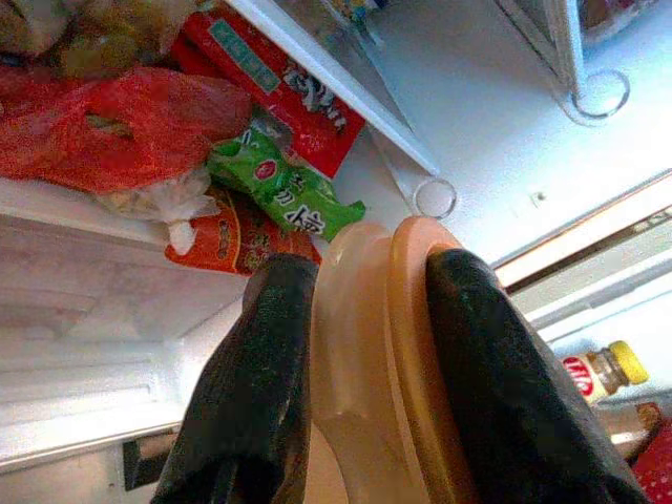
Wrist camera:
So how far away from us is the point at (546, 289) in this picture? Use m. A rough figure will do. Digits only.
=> 0.40
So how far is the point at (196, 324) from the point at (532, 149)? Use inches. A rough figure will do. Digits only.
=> 19
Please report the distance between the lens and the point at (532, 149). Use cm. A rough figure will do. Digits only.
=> 41
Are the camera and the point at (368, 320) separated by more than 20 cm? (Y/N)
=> N
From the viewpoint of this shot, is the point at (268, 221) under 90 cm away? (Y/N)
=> Y
